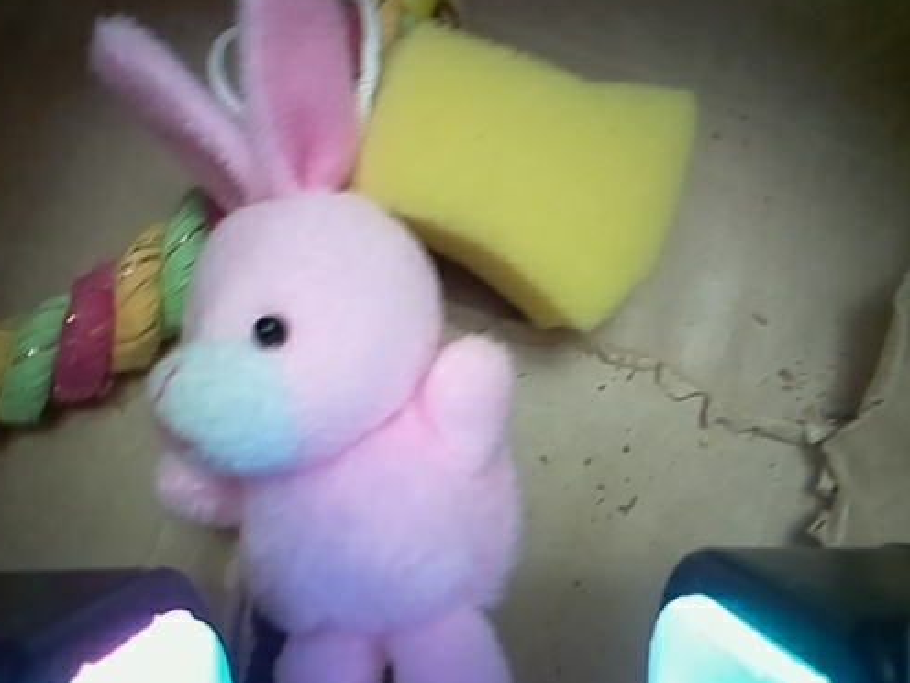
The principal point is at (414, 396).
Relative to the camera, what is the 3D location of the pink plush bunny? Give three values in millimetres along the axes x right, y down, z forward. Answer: (-9, 11, 79)
